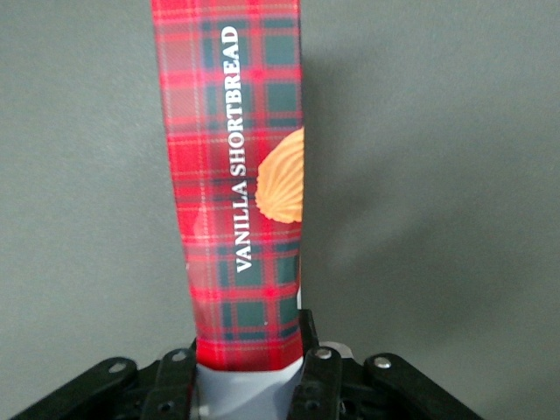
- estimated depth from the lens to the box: 10 cm
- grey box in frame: no
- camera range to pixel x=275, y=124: 10 cm
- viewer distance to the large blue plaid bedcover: no large blue plaid bedcover in view
